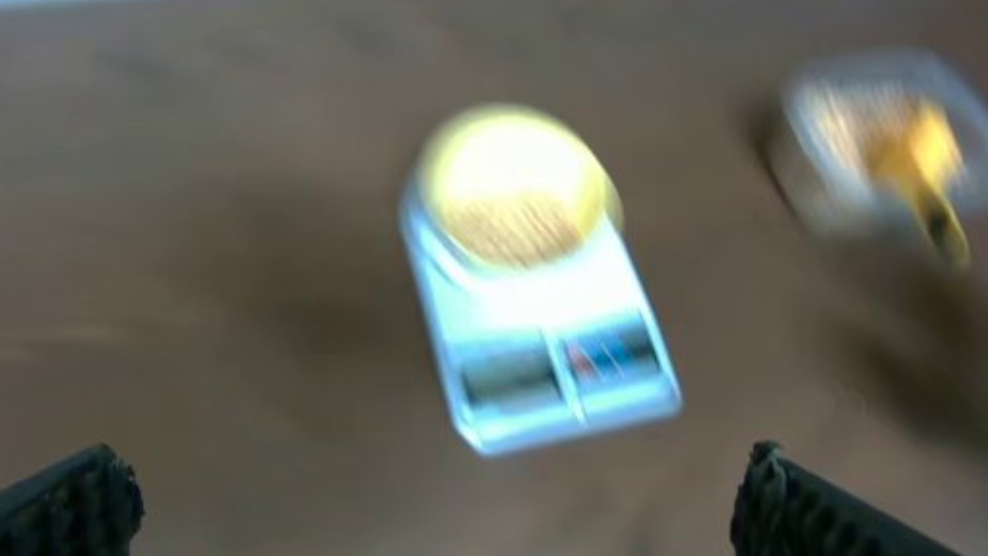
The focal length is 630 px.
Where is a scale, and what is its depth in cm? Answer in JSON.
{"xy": [556, 372], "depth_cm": 42.9}
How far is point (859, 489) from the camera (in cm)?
43.2
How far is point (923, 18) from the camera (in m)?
0.706
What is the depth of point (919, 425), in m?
0.460
